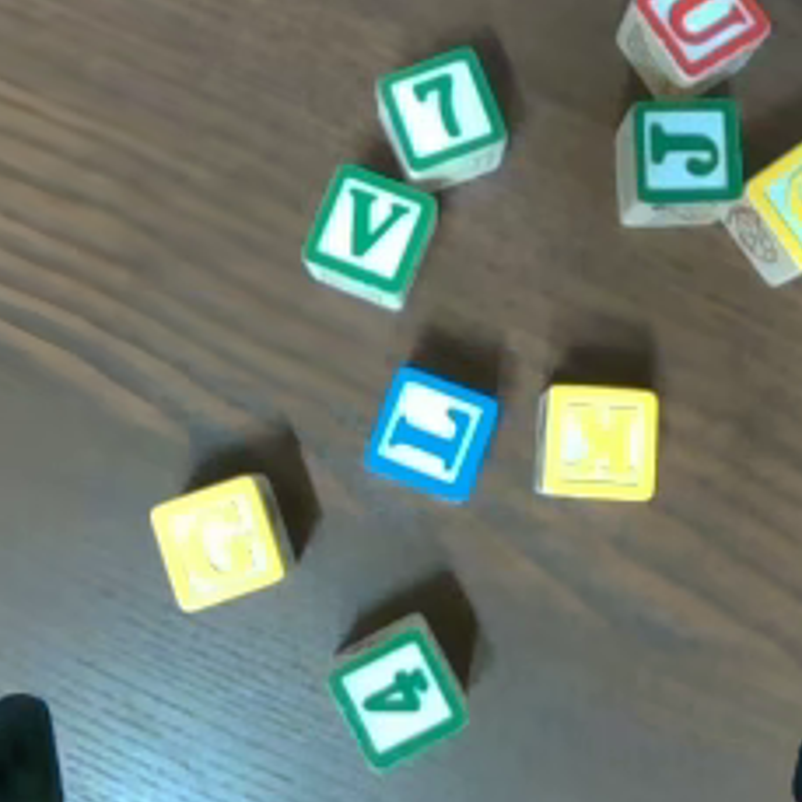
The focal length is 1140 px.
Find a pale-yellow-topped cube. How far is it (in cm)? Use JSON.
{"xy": [222, 537], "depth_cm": 31.0}
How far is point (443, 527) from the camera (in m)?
0.34
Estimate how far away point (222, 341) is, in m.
0.34
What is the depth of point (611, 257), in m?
0.35
